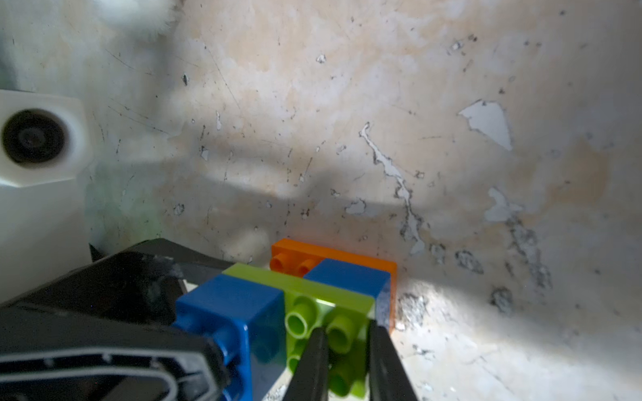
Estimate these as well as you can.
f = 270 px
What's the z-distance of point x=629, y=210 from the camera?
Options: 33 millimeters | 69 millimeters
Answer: 69 millimeters
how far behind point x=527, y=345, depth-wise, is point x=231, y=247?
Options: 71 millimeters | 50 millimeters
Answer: 71 millimeters
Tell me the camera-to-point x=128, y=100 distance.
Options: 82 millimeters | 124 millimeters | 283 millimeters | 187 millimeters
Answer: 187 millimeters
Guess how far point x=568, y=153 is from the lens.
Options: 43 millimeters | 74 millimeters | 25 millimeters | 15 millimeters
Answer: 74 millimeters
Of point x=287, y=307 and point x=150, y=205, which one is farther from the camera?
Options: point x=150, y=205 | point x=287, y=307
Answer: point x=150, y=205
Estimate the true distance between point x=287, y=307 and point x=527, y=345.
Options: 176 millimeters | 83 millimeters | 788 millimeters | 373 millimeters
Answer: 83 millimeters
